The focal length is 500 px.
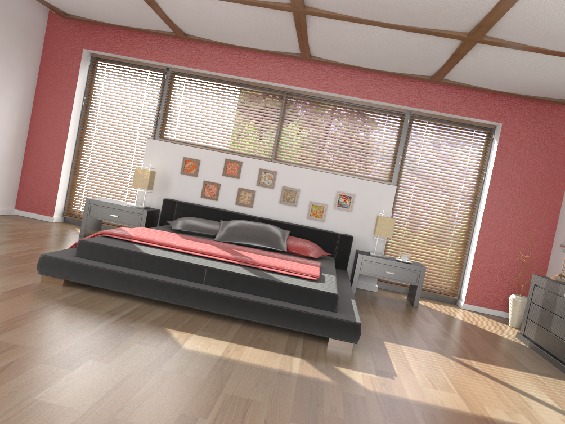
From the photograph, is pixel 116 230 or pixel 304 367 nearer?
pixel 304 367

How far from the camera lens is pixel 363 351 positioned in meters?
3.22

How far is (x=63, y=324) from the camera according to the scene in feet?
8.70

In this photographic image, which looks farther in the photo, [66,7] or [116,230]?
[66,7]

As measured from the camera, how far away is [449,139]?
18.8 feet

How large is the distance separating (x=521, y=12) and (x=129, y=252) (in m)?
3.07

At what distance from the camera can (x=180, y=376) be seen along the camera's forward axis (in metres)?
2.27

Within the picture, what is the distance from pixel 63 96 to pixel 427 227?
4.57 metres

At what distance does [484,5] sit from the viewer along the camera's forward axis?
326cm

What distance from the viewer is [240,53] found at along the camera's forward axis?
5.74m

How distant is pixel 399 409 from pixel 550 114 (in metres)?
4.36

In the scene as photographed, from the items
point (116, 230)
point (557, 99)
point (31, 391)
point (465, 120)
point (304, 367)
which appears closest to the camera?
point (31, 391)

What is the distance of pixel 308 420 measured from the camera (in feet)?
6.85

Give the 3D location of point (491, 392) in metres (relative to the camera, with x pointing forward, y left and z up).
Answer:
(2.90, -1.21, -1.05)

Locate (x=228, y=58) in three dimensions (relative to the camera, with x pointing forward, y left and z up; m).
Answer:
(5.76, 0.63, 1.77)

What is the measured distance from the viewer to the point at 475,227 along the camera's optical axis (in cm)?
572

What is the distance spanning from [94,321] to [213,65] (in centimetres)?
378

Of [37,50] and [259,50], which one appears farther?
[37,50]

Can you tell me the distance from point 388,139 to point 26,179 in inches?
171

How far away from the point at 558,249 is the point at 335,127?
9.07 feet

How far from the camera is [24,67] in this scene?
570 cm

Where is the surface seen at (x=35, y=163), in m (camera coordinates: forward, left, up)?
(6.00, 2.98, 0.59)

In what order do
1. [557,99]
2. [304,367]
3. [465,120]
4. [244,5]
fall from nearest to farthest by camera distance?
1. [304,367]
2. [244,5]
3. [557,99]
4. [465,120]
